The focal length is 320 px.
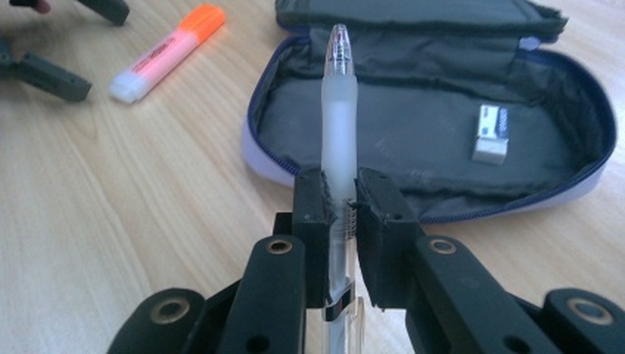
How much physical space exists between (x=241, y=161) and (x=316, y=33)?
113 millimetres

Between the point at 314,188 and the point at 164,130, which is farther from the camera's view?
the point at 164,130

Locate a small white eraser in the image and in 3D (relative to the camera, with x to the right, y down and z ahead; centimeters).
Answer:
(491, 133), at (11.5, -2.8, 20.2)

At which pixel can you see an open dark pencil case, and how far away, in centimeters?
[428,111], 22.6 centimeters

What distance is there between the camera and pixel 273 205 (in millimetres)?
199

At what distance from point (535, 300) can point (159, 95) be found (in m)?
0.28

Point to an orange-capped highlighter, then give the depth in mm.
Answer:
(165, 52), 252 mm

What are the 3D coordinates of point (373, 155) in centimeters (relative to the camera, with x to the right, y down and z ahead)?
(4.0, -1.4, 20.6)

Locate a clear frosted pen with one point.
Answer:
[339,111]

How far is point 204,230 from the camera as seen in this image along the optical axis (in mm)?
191

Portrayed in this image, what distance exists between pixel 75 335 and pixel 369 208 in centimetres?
17.3

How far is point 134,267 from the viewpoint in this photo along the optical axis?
0.590 feet

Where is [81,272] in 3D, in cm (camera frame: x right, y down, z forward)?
(-12.9, 5.3, 17.9)

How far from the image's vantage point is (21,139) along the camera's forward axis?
227 millimetres

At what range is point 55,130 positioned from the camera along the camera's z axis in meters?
0.23

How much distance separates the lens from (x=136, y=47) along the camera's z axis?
10.91 inches

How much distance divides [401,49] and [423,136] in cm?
7.5

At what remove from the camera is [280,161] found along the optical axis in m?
0.17

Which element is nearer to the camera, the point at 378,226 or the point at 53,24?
the point at 378,226

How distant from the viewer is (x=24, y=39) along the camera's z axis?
0.28 metres

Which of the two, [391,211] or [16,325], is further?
[16,325]
